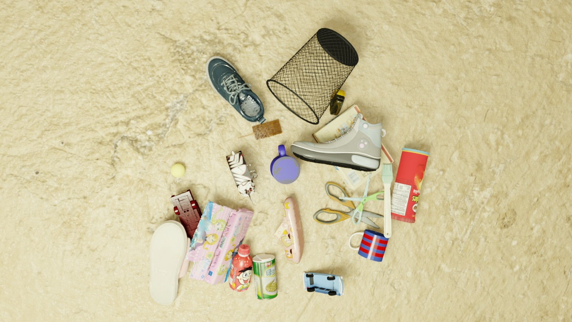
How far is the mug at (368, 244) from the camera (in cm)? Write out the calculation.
Opposite edges: (349, 237), (385, 249)
True span ≈ 11.5 cm
Apparent span = sqrt((385 - 349)^2 + (249 - 237)^2) = 38 px
Focal length ≈ 410 px
Distance from the camera = focal length * true span / apparent span = 410 * 11.5 / 38 = 124.1 cm
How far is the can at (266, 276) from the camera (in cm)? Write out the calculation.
Opposite edges: (262, 253), (266, 299)
True span ≈ 13.7 cm
Apparent span = sqrt((266 - 262)^2 + (299 - 253)^2) = 46 px
Distance from the camera = focal length * true span / apparent span = 410 * 13.7 / 46 = 122.1 cm
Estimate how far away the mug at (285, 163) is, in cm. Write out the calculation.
Opposite edges: (283, 144), (283, 183)
True span ≈ 11.4 cm
Apparent span = 183 - 144 = 39 px
Distance from the camera = focal length * true span / apparent span = 410 * 11.4 / 39 = 119.8 cm
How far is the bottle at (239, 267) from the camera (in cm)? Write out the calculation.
Opposite edges: (244, 243), (238, 291)
True span ≈ 13.9 cm
Apparent span = sqrt((244 - 238)^2 + (291 - 243)^2) = 48 px
Distance from the camera = focal length * true span / apparent span = 410 * 13.9 / 48 = 118.7 cm
